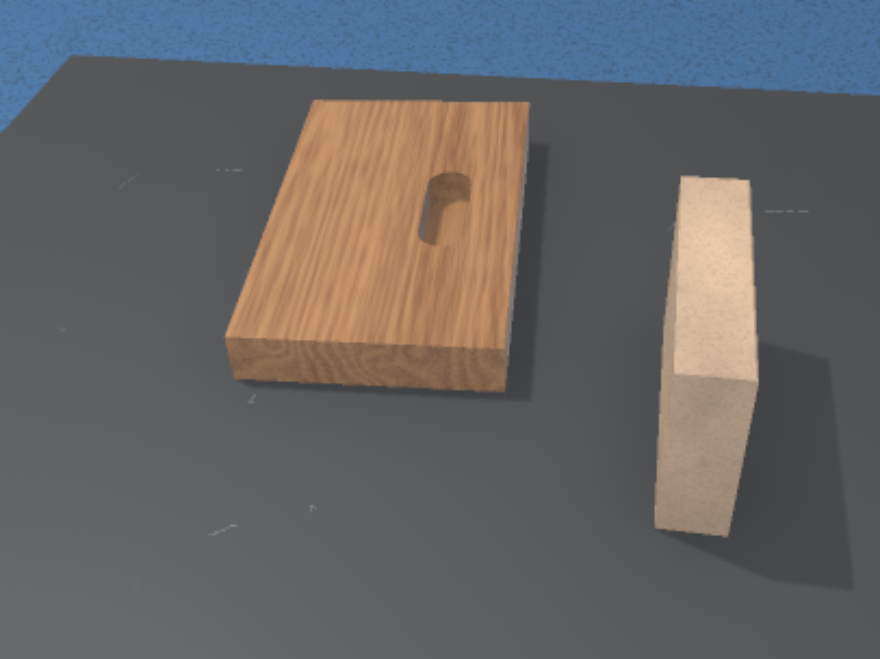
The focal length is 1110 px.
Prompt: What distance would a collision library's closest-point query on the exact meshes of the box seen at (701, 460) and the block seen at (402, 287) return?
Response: 59 millimetres

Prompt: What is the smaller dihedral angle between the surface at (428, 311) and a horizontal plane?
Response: 0 deg

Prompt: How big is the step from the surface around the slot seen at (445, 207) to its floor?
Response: 15 millimetres

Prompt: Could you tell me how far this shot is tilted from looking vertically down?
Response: 48 deg

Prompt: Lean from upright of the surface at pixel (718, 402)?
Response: 0 deg

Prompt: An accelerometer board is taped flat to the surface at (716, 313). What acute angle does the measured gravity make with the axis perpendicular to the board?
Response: 0 deg

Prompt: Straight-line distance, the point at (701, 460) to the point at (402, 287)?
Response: 149 millimetres

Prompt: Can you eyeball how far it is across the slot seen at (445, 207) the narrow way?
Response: 20 millimetres

